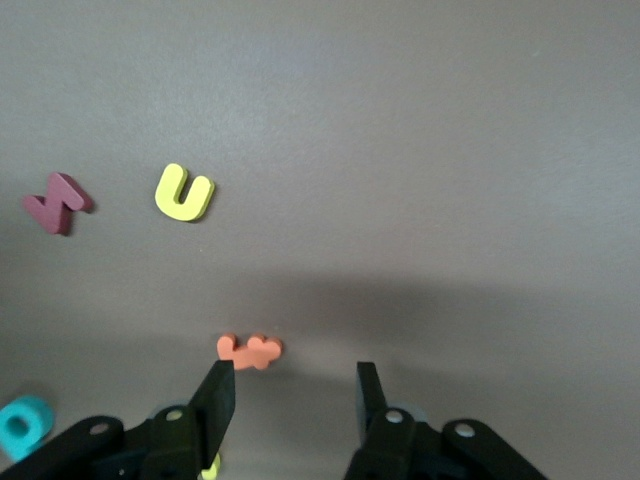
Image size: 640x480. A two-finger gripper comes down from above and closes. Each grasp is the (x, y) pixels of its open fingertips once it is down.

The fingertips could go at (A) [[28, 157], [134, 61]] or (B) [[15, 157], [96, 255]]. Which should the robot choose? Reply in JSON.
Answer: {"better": "B", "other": "misses"}

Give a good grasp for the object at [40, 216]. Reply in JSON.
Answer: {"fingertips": [[25, 235], [95, 170]]}

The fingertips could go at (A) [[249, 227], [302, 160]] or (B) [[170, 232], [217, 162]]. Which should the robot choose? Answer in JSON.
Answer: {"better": "B", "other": "misses"}

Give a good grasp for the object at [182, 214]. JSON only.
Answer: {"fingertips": [[143, 175], [229, 213]]}

